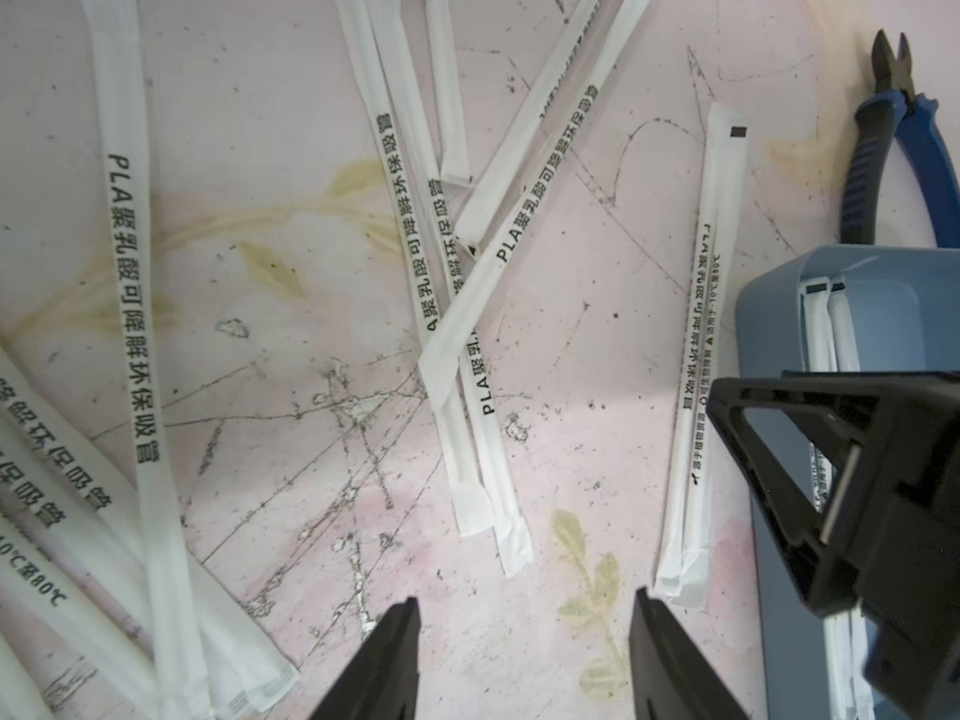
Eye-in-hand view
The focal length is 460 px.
### How far ahead of the fingertips is the shallow blue-grey plastic storage box at (923, 296), measured along the gripper's pointing direction?
9.4 in

### Is the shallow blue-grey plastic storage box at (923, 296) leftward or rightward of the gripper?
Right

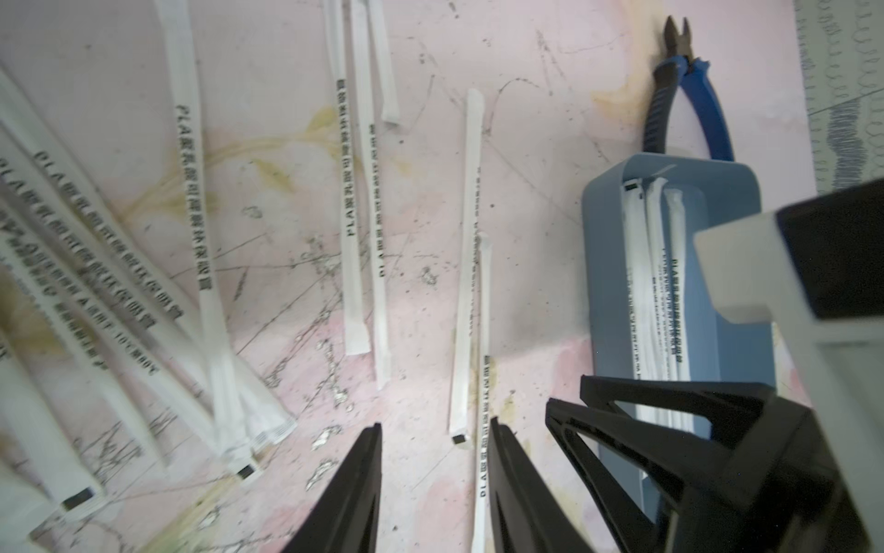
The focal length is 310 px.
### How far ahead of the fingertips is the shallow blue-grey plastic storage box at (729, 350), measured along the gripper's pointing direction?
7.2 in

### Is the shallow blue-grey plastic storage box at (729, 350) leftward or rightward of the gripper?
Right

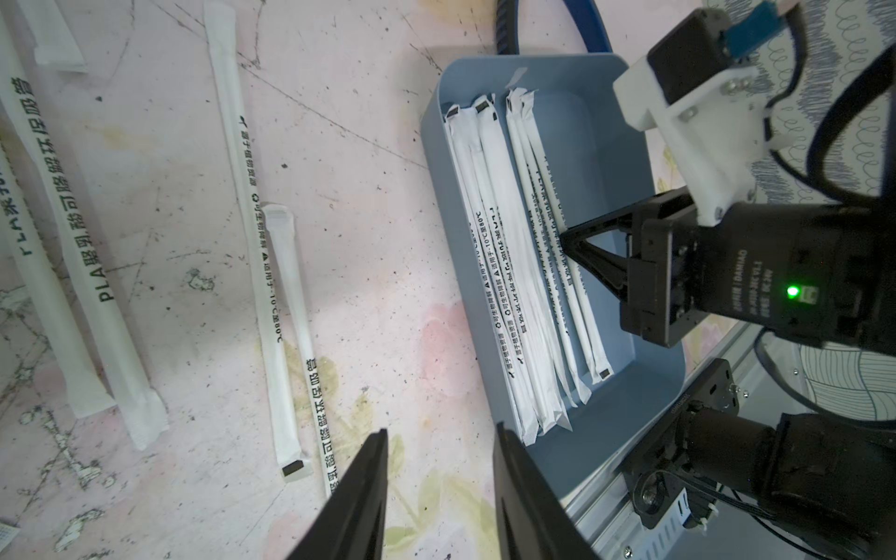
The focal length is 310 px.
### How far ahead of the fingertips is the shallow blue-grey plastic storage box at (595, 150), measured along the gripper's pointing direction?
9.4 in

### Is the shallow blue-grey plastic storage box at (595, 150) leftward or rightward of the gripper?
Right

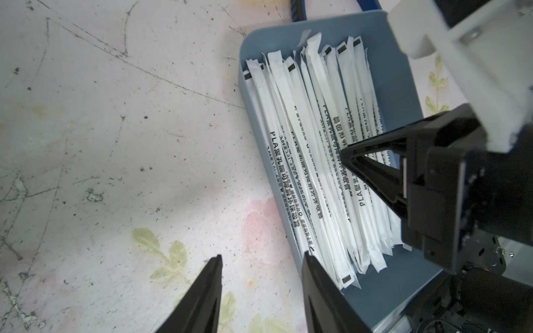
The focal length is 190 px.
### How far ahead of the fingertips is the blue tray at (389, 287), measured along the gripper's pointing direction?
2.3 in

### Is the blue tray at (389, 287) leftward or rightward of the gripper?
Right

